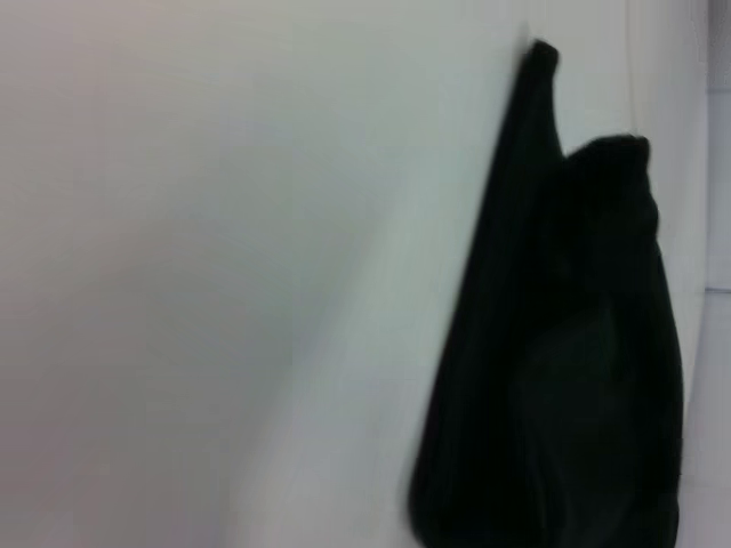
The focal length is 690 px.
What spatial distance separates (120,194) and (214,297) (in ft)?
0.096

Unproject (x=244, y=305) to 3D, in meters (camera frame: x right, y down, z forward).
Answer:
(-0.023, 0.005, 0.141)

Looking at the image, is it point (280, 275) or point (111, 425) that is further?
point (280, 275)

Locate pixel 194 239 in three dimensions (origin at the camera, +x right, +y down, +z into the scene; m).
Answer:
(-0.030, -0.007, 0.127)

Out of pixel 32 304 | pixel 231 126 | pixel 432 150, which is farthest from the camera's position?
pixel 432 150

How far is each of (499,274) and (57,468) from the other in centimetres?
18.8

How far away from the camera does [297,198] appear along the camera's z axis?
153mm

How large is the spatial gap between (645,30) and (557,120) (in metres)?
0.280

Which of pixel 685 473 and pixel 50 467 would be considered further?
pixel 685 473

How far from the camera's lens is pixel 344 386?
0.585 ft

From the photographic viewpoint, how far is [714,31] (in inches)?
40.36

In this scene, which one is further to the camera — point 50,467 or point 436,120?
point 436,120

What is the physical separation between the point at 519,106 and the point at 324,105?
136 mm

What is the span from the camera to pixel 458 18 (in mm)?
214

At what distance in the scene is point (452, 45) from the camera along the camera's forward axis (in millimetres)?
212

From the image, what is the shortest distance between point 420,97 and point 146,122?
0.328ft

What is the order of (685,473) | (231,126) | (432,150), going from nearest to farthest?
(231,126) < (432,150) < (685,473)

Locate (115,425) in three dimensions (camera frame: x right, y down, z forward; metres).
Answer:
(-0.040, 0.024, 0.116)

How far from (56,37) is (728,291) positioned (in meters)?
1.343

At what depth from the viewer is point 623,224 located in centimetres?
28.3

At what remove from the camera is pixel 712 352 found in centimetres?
118.3

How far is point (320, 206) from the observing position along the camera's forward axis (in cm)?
16.1

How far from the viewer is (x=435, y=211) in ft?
0.697
